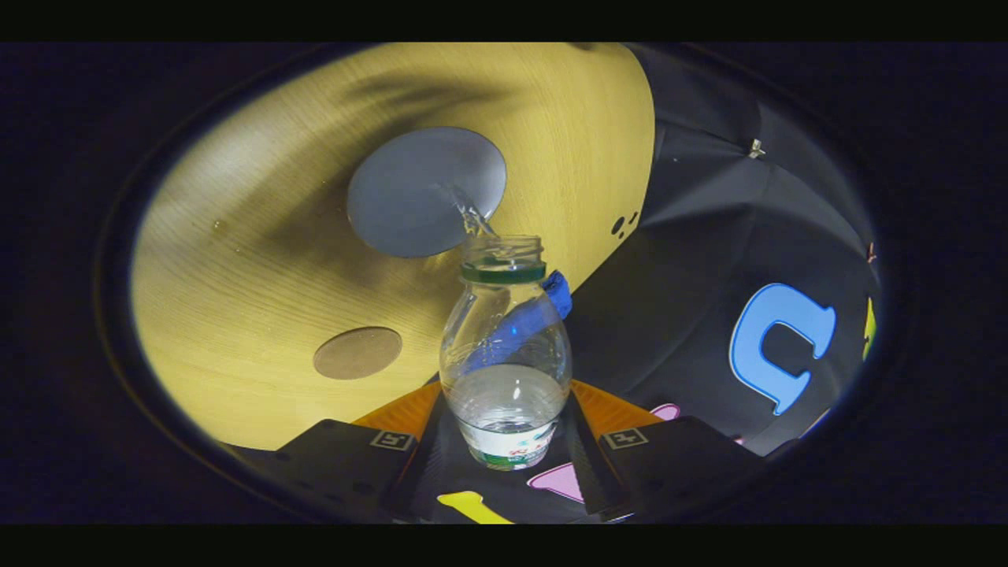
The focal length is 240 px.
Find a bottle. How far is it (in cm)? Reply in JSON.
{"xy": [505, 345], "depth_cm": 9.6}
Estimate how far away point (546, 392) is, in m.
0.102
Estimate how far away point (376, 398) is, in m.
0.269
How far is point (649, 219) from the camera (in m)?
0.502
